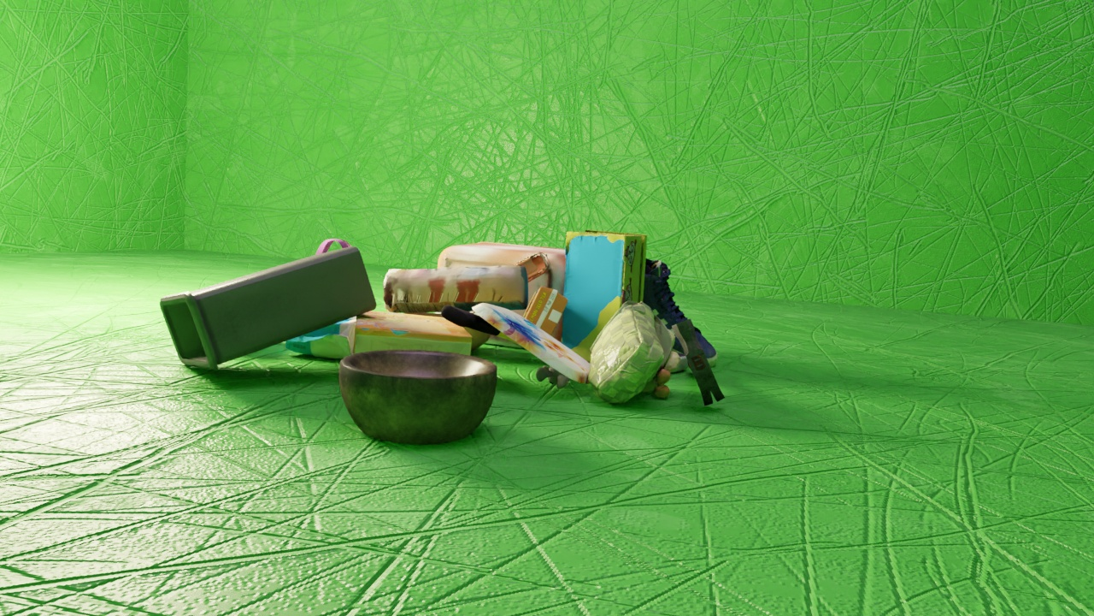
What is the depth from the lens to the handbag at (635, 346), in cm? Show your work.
Edges: (656, 317), (599, 396)
Actual size parallel to the image plane ≈ 13.2 cm
Size in pixels = √((656 − 599)² + (396 − 317)²) = 97 px
Focal length ≈ 780 px
Depth = focal length × actual size ÷ size in pixels = 780 × 13.2 ÷ 97 = 106.1 cm
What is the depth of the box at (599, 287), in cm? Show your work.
Edges: (594, 231), (587, 360)
Actual size parallel to the image plane ≈ 21.6 cm
Size in pixels = √((594 − 587)² + (360 − 231)²) = 129 px
Depth = focal length × actual size ÷ size in pixels = 780 × 21.6 ÷ 129 = 130.6 cm
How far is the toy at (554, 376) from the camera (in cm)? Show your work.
Edges: (536, 371), (568, 382)
Actual size parallel to the image plane ≈ 4.7 cm
Size in pixels = √((568 − 536)² + (382 − 371)²) = 34 px
Depth = focal length × actual size ÷ size in pixels = 780 × 4.7 ÷ 34 = 107.8 cm
